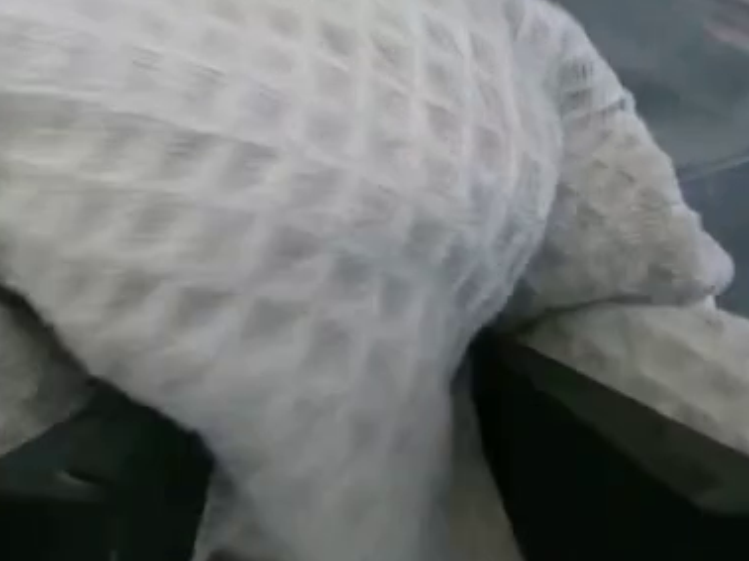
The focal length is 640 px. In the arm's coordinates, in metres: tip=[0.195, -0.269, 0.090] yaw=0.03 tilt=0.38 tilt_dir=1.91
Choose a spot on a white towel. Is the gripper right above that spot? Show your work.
White towel: pixel (341, 339)
Where the gripper would land: (355, 352)
Error right in the image ≈ -0.001 m
Error up in the image ≈ 0.008 m
Image right, in the arm's axes = (cos(yaw), sin(yaw)) = (cos(0.03), sin(0.03)) = (1.000, 0.030)
Image up, in the arm's axes = (-sin(yaw), cos(yaw)) = (-0.030, 1.000)
Move = error right · image right + error up · image up = -0.001 · (1.000, 0.030) + 0.008 · (-0.030, 1.000) = (-0.001, 0.008) m
New position = tip + move = (0.195, -0.269) + (-0.001, 0.008) = (0.194, -0.261) m
Length of the move = √((-0.001)² + 0.008²) = 0.008 m
Lined up (within 0.02 m)? 0.008 < 0.02, so yes
